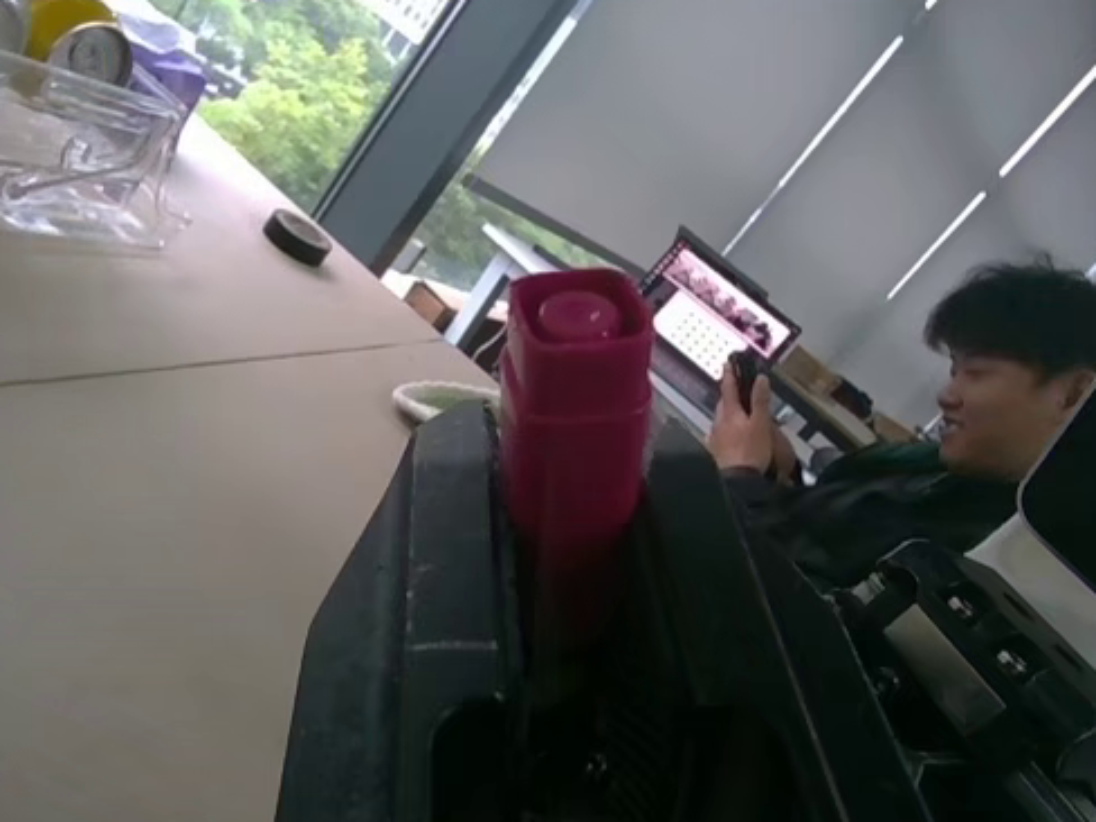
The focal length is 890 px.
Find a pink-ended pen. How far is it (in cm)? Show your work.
Location: (573, 414)
Opposite edges: (576, 270), (576, 636)
Apparent size = 636 - 270 = 366 px
Actual size: about 2.9 cm
Distance from the camera = focal length * actual size / apparent size = 890 * 2.9 / 366 = 7.1 cm
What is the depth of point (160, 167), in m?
0.487
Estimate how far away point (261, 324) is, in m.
0.507
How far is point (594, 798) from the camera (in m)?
0.074
